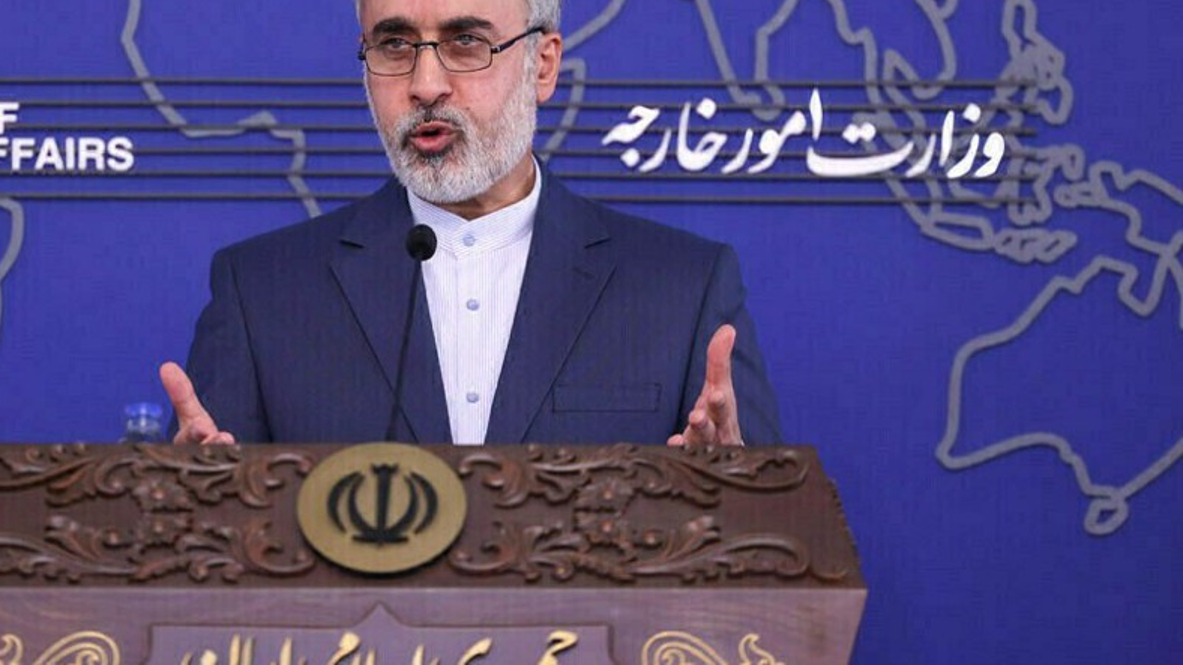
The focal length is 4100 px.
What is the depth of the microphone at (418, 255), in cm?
410.2
